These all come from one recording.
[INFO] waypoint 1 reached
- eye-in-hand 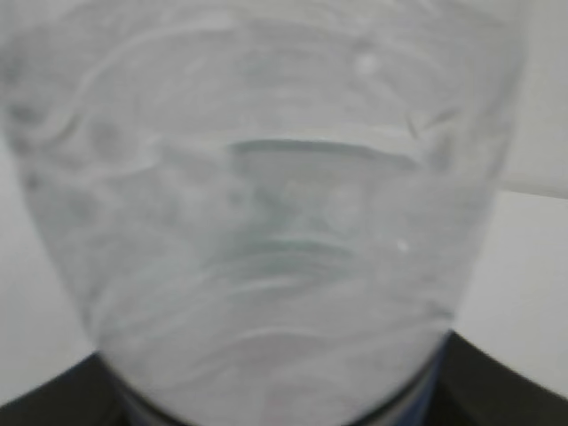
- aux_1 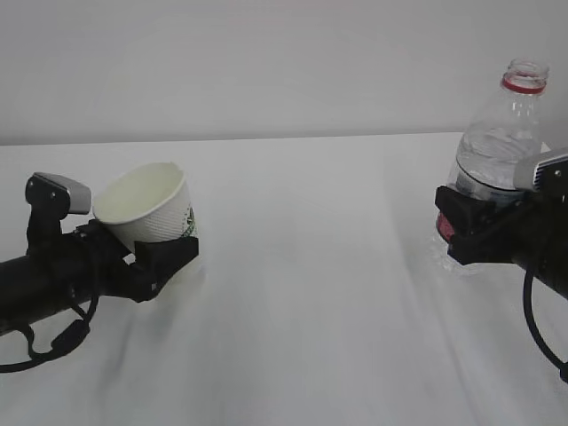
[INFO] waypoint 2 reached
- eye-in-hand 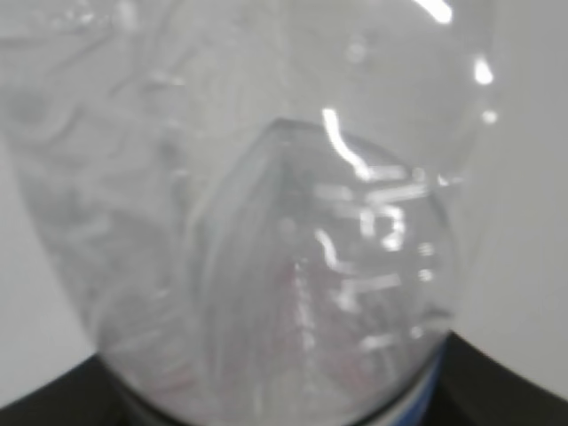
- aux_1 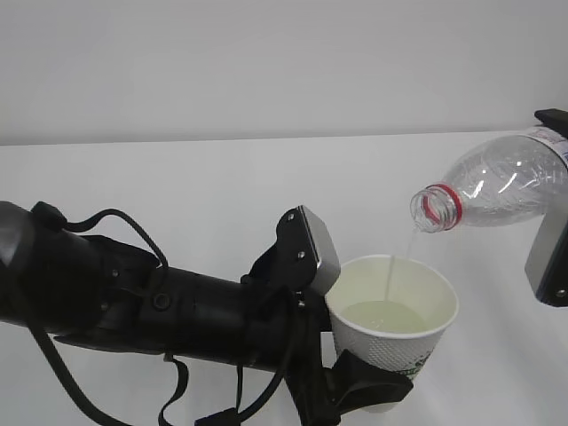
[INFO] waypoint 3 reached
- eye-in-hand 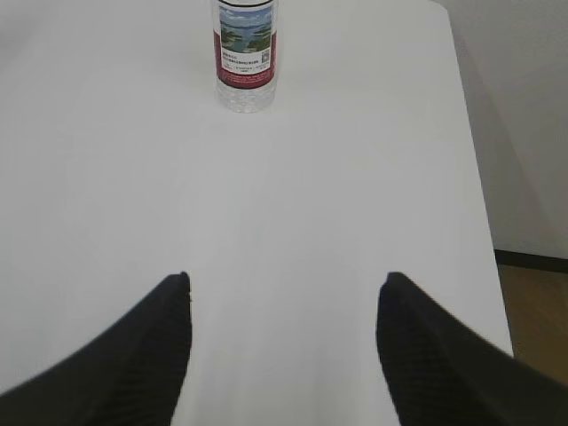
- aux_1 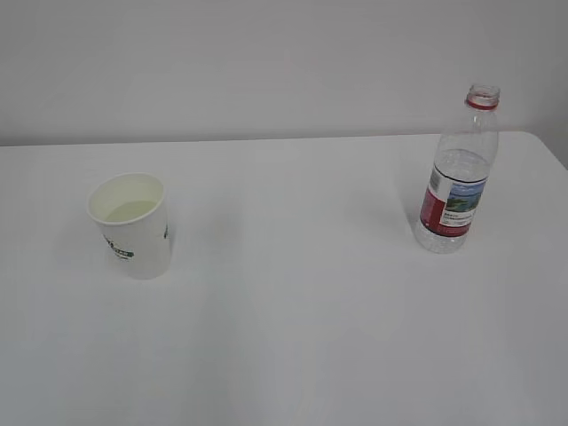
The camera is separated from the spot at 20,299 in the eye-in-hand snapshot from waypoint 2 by 21.4 cm.
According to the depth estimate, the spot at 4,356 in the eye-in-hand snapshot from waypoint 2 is 20.8 cm from the camera.
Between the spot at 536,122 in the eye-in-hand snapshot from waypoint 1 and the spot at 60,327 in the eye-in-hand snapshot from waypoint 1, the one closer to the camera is the spot at 60,327 in the eye-in-hand snapshot from waypoint 1.
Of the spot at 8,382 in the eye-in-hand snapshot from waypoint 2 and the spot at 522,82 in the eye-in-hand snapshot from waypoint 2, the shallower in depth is the spot at 8,382 in the eye-in-hand snapshot from waypoint 2.
